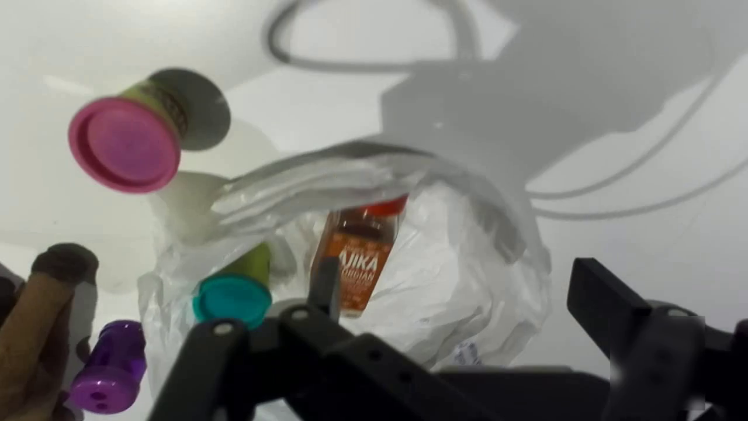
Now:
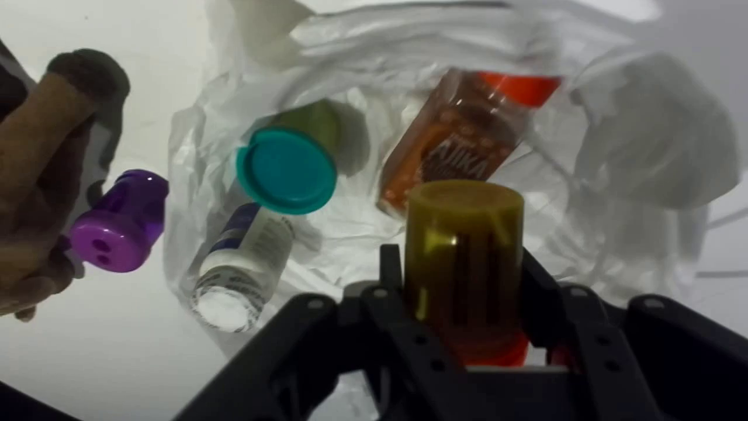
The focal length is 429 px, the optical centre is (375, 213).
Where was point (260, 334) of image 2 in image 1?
on the gripper
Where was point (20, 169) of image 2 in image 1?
[23, 354]
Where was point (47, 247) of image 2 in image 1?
[51, 405]
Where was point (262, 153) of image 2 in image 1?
[211, 296]
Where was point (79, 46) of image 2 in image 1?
[53, 243]
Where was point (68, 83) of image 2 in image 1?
[50, 277]
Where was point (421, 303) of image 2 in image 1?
moved
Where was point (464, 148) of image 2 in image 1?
[357, 253]
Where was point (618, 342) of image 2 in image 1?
on the gripper
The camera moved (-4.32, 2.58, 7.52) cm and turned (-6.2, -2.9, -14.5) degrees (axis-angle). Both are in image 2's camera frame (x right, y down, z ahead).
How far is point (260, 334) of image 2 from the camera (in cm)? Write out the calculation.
In image 1: it moves with the camera, so can't triangulate
Depth by eye: about 10.6 cm
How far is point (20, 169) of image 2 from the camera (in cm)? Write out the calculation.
In image 1: (23, 354)
Lens distortion: small
With the camera's turn undone = (23, 354) rotated by (6.2, 2.9, 14.5) degrees = (47, 217)
Shift in y = 217 - 169 = 48 px
Pixels from centre = 217 - 213 = 4 px
Depth = (focal length * move down - pixels from centre * move ahead) / shift = (429 * 2.58 - 4 * 7.52) / 48 = (1106.82 - 30.08) / 48 = 1076.74 / 48 = 22.4 cm
